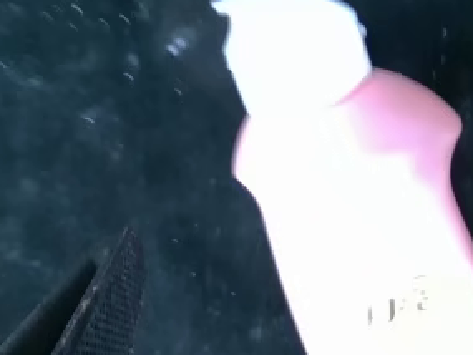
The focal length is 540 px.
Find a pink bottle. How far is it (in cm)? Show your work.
Pixel: (362, 257)
Endpoints: (263, 216), (451, 180)
Size in pixels = sqrt((451 - 263)**2 + (216 - 180)**2) = 191 px
Actual size ~ 4.4 cm
Distance from the camera = focal length * actual size / size in pixels = 540 * 4.4 / 191 = 12.4 cm
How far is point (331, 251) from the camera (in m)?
0.125
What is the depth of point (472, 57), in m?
0.131
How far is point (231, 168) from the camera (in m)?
0.140
